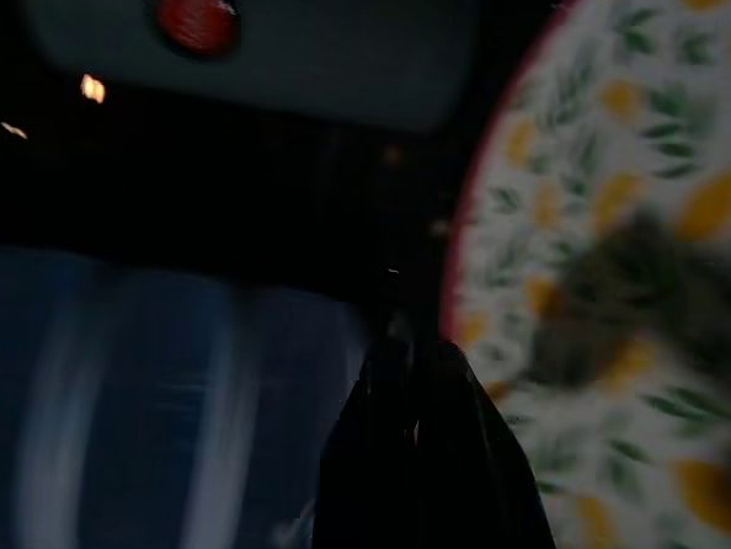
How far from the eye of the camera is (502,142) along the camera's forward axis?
0.616ft

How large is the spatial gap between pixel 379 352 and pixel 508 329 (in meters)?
0.098

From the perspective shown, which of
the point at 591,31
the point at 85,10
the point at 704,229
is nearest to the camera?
the point at 704,229

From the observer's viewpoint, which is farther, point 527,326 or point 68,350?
point 68,350

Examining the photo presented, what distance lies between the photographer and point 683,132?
130mm

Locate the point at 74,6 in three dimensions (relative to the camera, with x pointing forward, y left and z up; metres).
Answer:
(0.262, 0.152, 0.139)

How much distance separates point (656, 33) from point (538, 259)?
0.238 feet

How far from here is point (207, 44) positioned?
0.280 m

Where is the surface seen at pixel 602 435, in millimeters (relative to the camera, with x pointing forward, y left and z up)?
(141, -67, -45)

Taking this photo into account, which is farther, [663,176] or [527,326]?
[527,326]

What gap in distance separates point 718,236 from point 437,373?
0.269ft

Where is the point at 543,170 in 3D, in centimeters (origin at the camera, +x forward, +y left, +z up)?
(17.3, -6.1, 3.6)

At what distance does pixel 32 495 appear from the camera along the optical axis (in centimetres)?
31.1

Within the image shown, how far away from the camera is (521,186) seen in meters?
0.181

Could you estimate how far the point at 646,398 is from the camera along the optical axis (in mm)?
131

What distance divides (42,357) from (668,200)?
1.153 ft

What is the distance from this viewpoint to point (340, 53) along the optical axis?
0.950ft

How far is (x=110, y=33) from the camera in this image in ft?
0.901

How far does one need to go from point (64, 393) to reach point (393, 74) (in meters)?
0.286

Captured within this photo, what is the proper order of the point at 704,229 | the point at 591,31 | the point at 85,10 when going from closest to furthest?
1. the point at 704,229
2. the point at 591,31
3. the point at 85,10

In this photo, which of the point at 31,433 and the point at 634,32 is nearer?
the point at 634,32

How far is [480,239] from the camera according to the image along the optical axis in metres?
0.196

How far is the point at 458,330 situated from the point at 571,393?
0.184 feet
